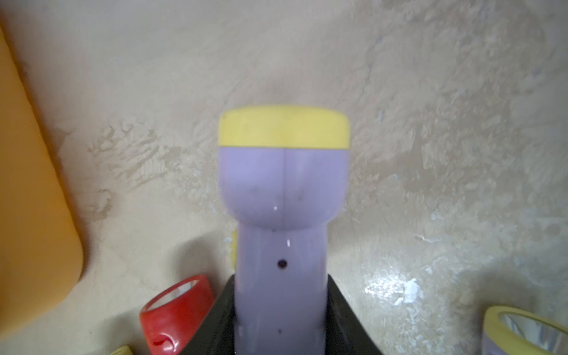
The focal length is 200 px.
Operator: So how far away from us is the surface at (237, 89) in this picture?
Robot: 16.5 centimeters
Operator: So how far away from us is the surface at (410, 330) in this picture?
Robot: 13.9 centimeters
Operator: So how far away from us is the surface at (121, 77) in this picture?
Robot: 18.5 centimeters
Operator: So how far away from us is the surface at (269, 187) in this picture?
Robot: 6.6 centimeters
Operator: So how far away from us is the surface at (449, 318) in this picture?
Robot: 13.5 centimeters
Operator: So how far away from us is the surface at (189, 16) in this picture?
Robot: 17.4 centimeters
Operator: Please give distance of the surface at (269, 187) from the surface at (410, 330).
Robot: 15.4 centimeters
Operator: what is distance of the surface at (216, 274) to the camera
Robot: 16.5 centimeters
